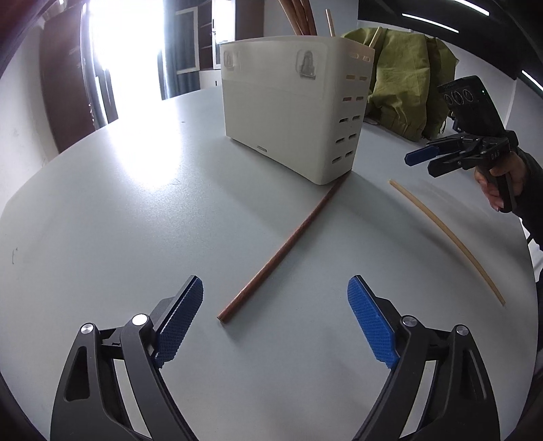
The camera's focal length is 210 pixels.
the brown stick at x=282, y=253 distance from lens - 167 mm.
farther from camera (the spot at pixel x=249, y=140 vs the table at x=102, y=210) - The spot at pixel x=249, y=140.
distance camera to the spot at pixel x=270, y=365 - 107 mm.
which nearer the spot at pixel x=385, y=235 or the spot at pixel x=346, y=370 - The spot at pixel x=346, y=370.
range to the spot at pixel x=298, y=60 - 161 mm.
the spot at pixel x=330, y=194 camera depth - 227 mm.
